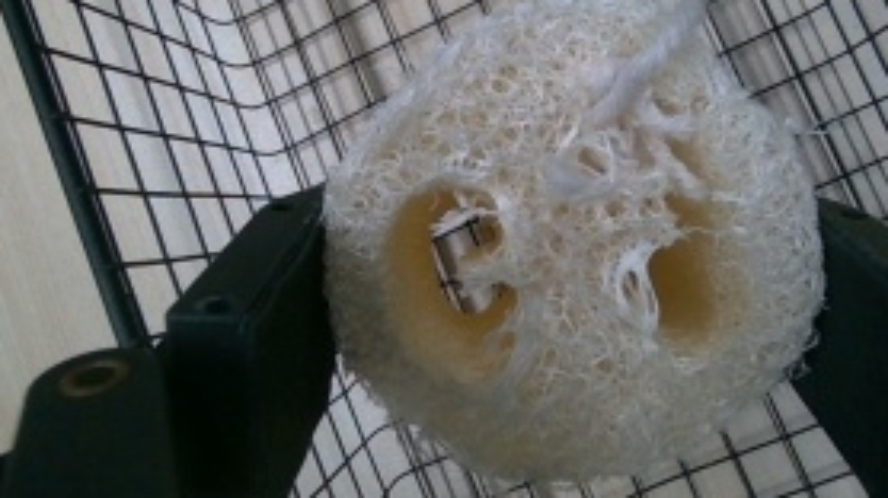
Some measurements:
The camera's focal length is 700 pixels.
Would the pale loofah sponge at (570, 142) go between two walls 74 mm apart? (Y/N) Y.
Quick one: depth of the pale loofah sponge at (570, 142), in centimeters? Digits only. 7
